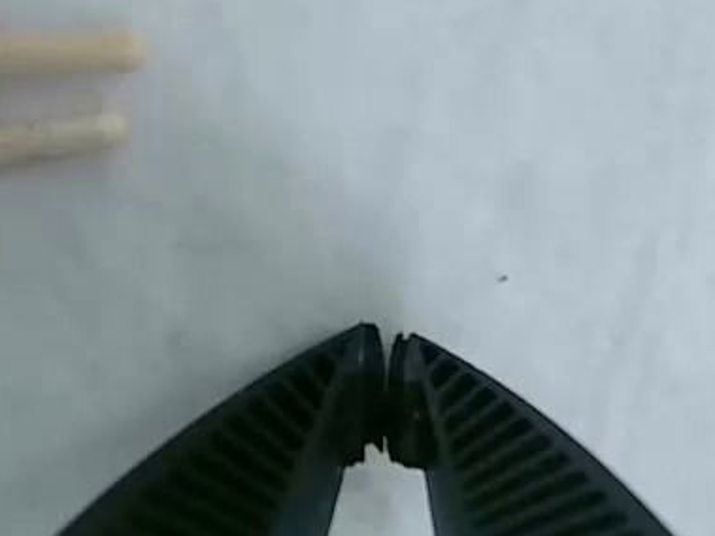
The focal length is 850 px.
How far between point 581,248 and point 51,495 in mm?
99

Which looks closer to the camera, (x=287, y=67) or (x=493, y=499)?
(x=493, y=499)

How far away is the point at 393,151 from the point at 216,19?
36mm

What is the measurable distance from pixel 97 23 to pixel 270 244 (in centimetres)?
4.3

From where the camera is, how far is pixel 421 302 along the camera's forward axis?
149mm

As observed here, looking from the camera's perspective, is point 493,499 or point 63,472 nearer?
point 493,499

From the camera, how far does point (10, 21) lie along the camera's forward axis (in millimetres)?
130

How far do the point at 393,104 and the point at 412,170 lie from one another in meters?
0.01

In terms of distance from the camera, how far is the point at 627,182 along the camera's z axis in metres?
0.15

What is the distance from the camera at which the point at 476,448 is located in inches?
3.96

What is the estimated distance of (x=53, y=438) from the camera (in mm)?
143

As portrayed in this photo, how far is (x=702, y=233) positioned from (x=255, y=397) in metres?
0.09

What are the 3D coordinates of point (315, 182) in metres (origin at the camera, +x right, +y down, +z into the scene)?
(-0.007, -0.014, 0.142)

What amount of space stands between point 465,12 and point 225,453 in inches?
3.23

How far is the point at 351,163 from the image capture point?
0.14 m

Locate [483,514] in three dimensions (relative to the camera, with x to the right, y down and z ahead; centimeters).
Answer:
(1.3, 2.6, 9.1)

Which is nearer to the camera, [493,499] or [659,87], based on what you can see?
[493,499]

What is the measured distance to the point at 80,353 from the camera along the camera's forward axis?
0.463ft

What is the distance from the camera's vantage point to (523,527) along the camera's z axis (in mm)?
88

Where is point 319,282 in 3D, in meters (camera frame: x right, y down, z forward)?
(-0.006, 0.002, 0.145)

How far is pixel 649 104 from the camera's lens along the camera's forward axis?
0.490 feet
